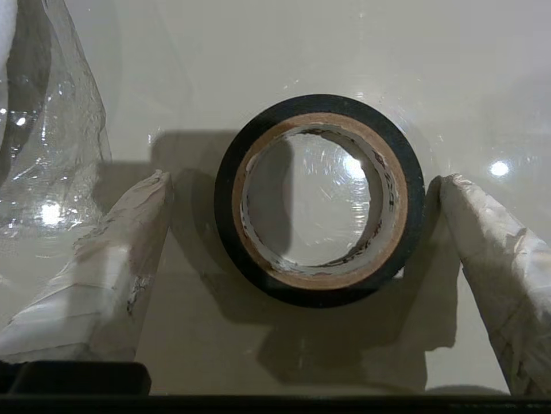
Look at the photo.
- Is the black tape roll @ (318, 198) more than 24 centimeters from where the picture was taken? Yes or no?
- yes
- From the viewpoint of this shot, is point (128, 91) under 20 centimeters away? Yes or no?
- no
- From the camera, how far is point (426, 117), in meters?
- Point (426, 117) sits about 0.311 meters away.
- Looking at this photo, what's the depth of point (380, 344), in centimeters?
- 32.1 centimeters.
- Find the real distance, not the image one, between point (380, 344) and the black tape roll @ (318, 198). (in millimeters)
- They're about 139 millimeters apart.
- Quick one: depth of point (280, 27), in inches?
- Roughly 12.1 inches from the viewpoint.
